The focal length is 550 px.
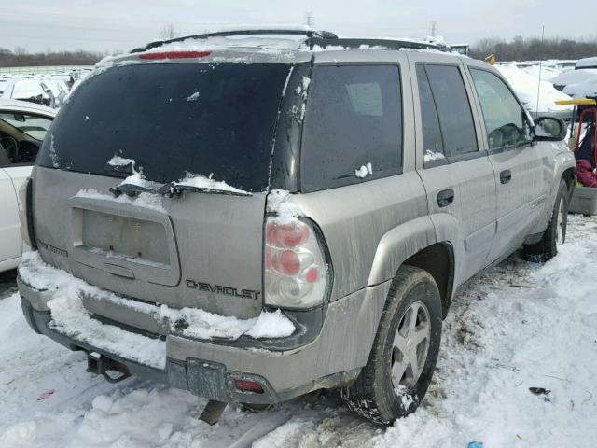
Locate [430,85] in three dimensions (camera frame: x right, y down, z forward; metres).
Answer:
(0.76, -0.80, 3.18)

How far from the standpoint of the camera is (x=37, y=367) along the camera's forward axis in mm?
3574

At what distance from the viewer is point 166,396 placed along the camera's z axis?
125 inches

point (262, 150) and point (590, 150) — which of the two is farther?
point (590, 150)

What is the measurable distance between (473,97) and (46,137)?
2645 millimetres

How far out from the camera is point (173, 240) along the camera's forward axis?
2.30m

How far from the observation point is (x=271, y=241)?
2113 millimetres

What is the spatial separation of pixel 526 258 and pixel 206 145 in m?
4.18

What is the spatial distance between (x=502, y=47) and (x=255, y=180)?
63807mm

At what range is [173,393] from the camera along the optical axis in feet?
10.5

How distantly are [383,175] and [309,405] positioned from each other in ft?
4.60

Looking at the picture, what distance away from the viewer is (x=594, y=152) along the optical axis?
7527mm

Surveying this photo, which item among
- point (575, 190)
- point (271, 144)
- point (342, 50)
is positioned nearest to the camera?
point (271, 144)

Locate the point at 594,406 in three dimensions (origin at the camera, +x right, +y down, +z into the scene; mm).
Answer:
(1648, 1015, 3068)

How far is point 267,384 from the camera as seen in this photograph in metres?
2.18

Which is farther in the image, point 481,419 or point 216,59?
point 481,419

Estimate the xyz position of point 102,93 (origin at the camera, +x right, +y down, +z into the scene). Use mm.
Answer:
(-1007, -667, 2828)

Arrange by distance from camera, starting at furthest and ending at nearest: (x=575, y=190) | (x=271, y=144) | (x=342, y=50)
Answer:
(x=575, y=190) → (x=342, y=50) → (x=271, y=144)

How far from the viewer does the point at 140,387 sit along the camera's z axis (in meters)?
3.27

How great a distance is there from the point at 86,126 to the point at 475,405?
2.58 m

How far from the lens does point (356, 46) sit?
2.73 m

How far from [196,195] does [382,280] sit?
0.92 metres

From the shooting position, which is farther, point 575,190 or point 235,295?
point 575,190
